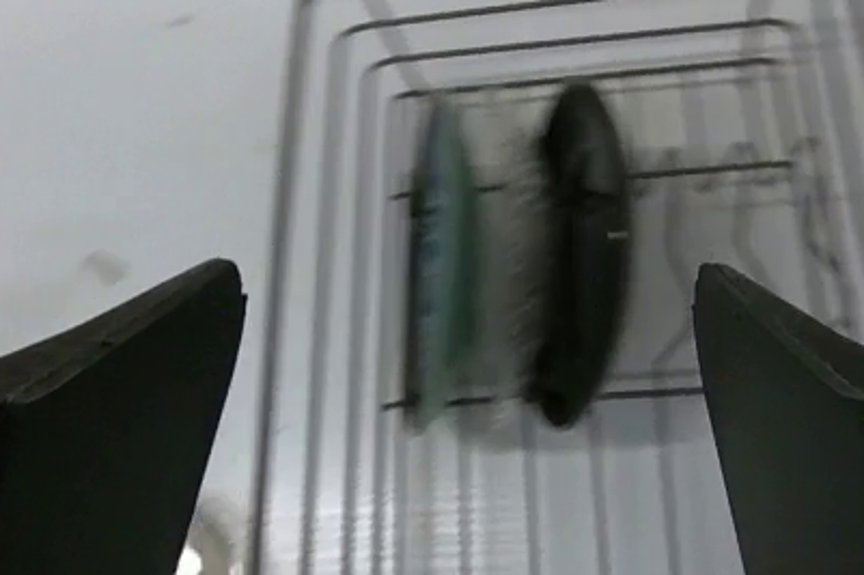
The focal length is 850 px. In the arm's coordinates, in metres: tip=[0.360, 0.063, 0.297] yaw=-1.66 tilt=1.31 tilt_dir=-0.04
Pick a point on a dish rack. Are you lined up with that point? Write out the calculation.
Dish rack: at (490, 550)
Spot straight below the gripper: (593, 461)
Offset right in the image ≈ -0.049 m
Offset up in the image ≈ -0.038 m
Image right, in the arm's axes = (cos(yaw), sin(yaw)) = (cos(-1.66), sin(-1.66)) = (-0.089, -0.996)
Image up, in the arm's axes = (-sin(yaw), cos(yaw)) = (0.996, -0.089)
Move = offset right × image right + offset up × image up = -0.049 × (-0.089, -0.996) + (-0.038) × (0.996, -0.089) = (-0.033, 0.052) m
New position = tip + move = (0.360, 0.063) + (-0.033, 0.052) = (0.327, 0.115) m
Distance to move = √((-0.033)² + 0.052²) = 0.062 m
Lined up (within 0.02 m)? 0.062 ≥ 0.02, so no
